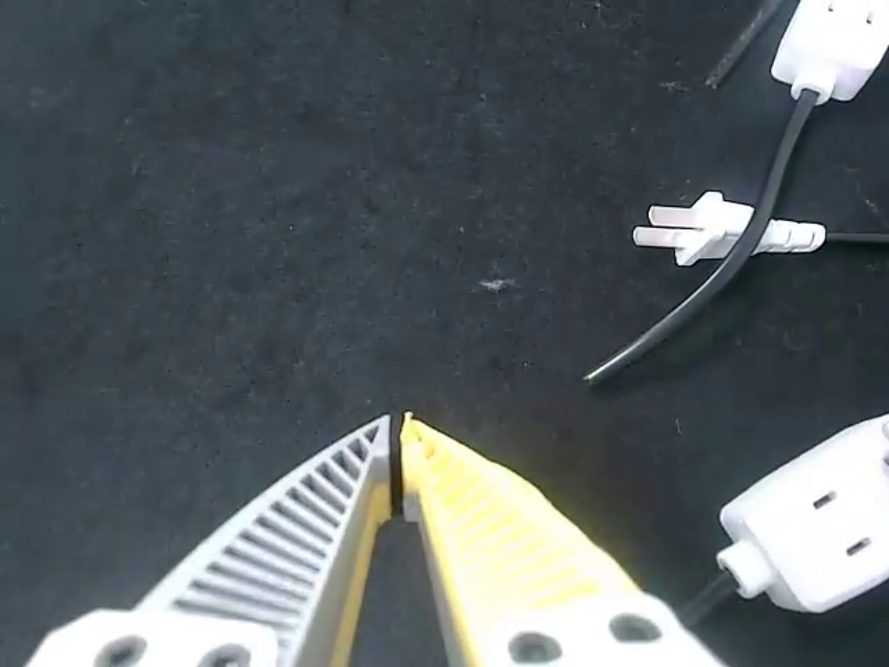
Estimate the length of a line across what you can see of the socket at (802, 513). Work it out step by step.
Physical size: about 3.6 cm
Edges: (802, 455), (802, 612)
Apparent size = 612 - 455 = 157 px
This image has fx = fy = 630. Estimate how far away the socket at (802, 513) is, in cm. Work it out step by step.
Depth = focal length * physical size / apparent size = 630 * 3.6 / 157 = 14.4 cm
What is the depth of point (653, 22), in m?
0.227
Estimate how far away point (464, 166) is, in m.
0.212
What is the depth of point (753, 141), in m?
0.207
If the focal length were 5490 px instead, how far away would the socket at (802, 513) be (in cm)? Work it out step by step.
Depth = focal length * physical size / apparent size = 5490 * 3.6 / 157 = 125.9 cm
